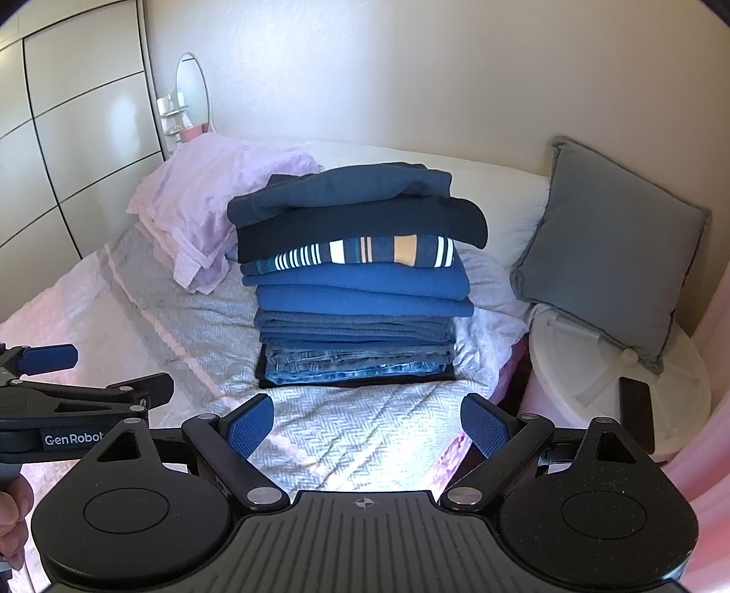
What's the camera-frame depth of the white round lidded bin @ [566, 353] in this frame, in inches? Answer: About 26.3 inches from the camera.
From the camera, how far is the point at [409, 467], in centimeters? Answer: Around 49.5 centimeters.
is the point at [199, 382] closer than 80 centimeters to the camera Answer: yes
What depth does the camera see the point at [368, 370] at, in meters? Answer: That's 0.621 meters.
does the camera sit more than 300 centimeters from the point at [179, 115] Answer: no
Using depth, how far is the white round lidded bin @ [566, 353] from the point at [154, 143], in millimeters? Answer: Roughly 2361 millimeters.
